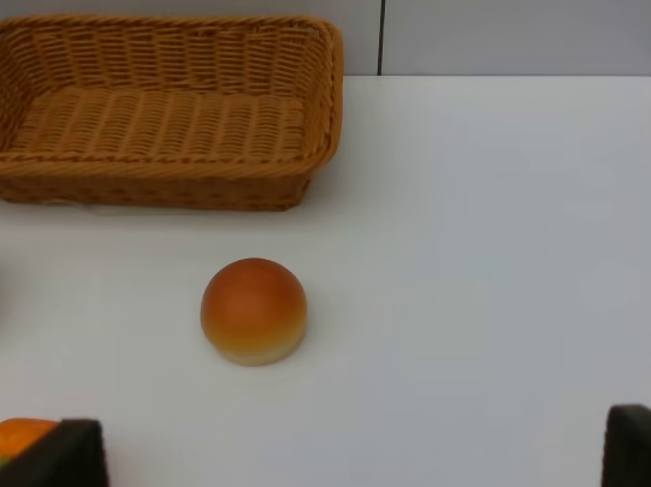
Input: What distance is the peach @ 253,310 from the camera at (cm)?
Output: 40.3 cm
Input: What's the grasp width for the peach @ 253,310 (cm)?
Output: 6.1 cm
